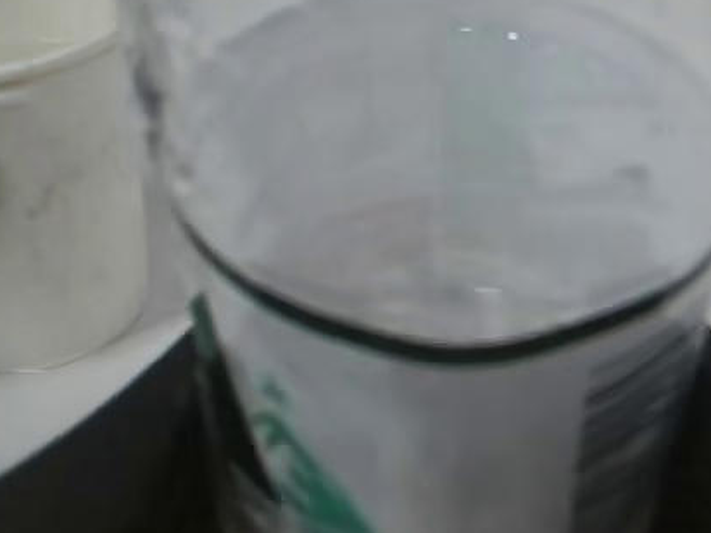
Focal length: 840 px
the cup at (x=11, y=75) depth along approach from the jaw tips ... 7 cm
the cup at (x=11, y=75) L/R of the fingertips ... left
